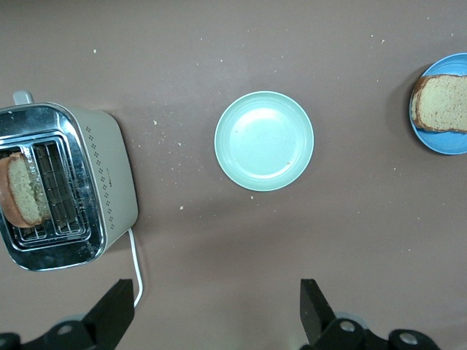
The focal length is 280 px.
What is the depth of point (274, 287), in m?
0.642
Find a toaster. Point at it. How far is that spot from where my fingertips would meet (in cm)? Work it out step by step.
Where the fingertips would meet: at (218, 284), depth: about 16.4 cm
Toaster: at (74, 149), depth: about 40.4 cm
Ahead = object depth - fingertip depth = 40.4 - 16.4 = 24.0 cm
Right of the fingertips: about -22.3 cm
Down from the fingertips: about -10.4 cm
Distance = sqrt(ahead^2 + right^2 + down^2) = sqrt(24.0^2 + (-22.3)^2 + (-10.4)^2) = 34.4 cm
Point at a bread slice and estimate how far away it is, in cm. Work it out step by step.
Location: (23, 202)
Edge pixels: (5, 158), (33, 226)
Span in the image = sqrt((33 - 5)^2 + (226 - 158)^2) = 74 px
Actual span: about 10.0 cm
Distance = focal length * actual span / span in the image = 280 * 10.0 / 74 = 37.8 cm
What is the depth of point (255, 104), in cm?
56.8
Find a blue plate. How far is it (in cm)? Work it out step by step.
Location: (263, 138)
Edge pixels: (214, 141), (313, 141)
Span in the image = 313 - 214 = 99 px
Actual span: about 19.9 cm
Distance = focal length * actual span / span in the image = 280 * 19.9 / 99 = 56.3 cm
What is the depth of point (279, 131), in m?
0.582
